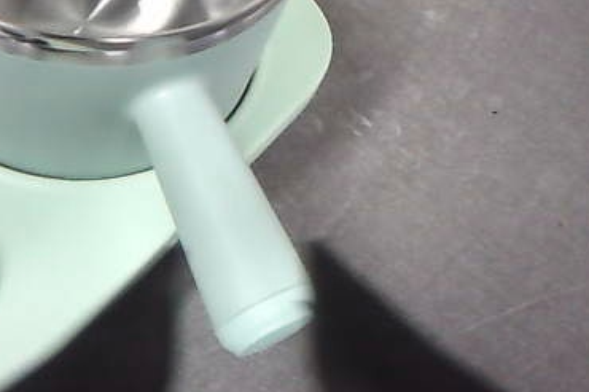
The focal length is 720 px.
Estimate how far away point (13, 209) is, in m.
0.262
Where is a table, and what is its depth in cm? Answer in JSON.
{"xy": [548, 193], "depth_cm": 38.8}
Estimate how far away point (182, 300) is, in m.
0.313
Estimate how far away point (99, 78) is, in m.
0.214
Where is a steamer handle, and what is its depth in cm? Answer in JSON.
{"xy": [218, 223], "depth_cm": 20.8}
